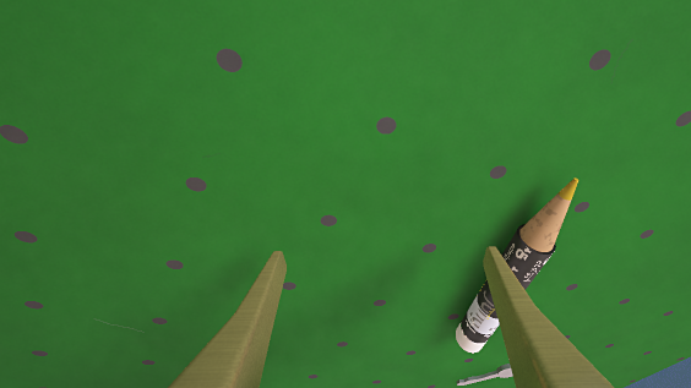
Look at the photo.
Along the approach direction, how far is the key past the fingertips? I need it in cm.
around 2.7 cm

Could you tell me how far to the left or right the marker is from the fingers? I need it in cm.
right: 6.1 cm

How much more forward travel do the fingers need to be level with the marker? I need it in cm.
around 0.8 cm

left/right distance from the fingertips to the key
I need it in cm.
right: 8.8 cm

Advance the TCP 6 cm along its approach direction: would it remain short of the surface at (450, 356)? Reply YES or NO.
NO

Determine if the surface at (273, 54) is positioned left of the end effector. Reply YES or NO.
YES

